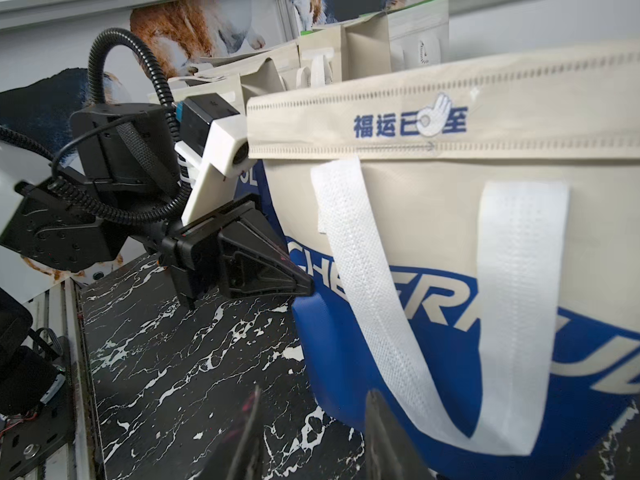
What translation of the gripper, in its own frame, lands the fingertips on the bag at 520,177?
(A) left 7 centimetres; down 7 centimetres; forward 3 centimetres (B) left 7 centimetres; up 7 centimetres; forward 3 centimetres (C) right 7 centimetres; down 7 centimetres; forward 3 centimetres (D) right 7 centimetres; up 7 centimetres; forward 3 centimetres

D

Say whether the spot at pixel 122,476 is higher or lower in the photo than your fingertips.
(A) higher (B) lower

B

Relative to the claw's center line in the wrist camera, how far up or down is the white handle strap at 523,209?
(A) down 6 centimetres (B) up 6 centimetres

B

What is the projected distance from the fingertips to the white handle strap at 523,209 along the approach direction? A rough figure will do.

2 centimetres

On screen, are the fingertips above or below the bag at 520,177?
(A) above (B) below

B

